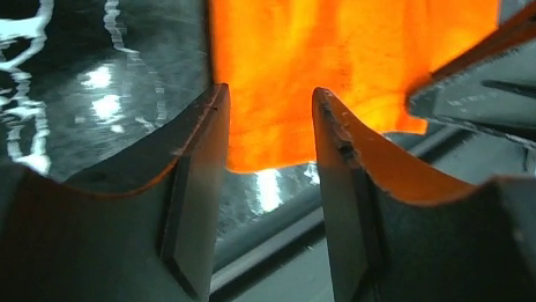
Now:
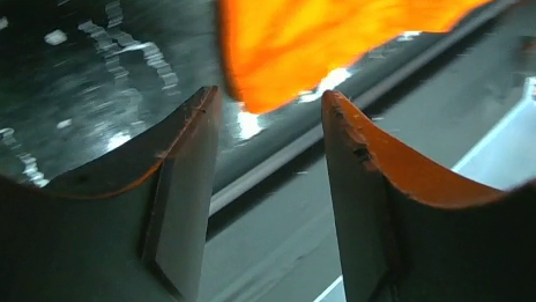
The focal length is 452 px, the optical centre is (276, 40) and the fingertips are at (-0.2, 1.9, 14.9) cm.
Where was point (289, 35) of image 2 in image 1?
[285, 107]
